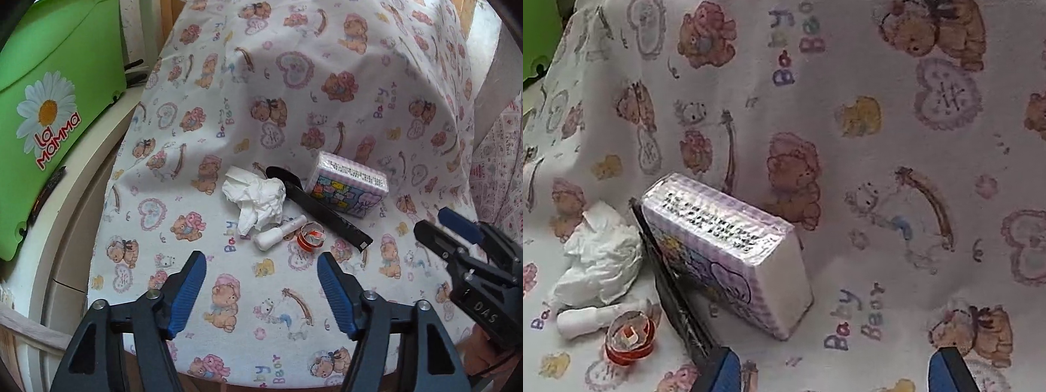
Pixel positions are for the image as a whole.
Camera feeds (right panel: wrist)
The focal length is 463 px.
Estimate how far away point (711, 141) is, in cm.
21.1
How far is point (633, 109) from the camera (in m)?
0.235
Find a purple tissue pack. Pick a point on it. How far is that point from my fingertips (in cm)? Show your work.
Where the fingertips would meet: pixel (839, 365), depth ≈ 12.9 cm
Purple tissue pack: pixel (728, 251), depth ≈ 16.6 cm
Forward = object depth - fingertip depth = 16.6 - 12.9 = 3.7 cm
Right of the fingertips ≈ -4.1 cm
Down from the fingertips ≈ -3.2 cm
Straight-line distance = √(forward² + right² + down²) = √(3.7² + (-4.1)² + (-3.2)²) = 6.4 cm
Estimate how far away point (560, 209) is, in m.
0.260
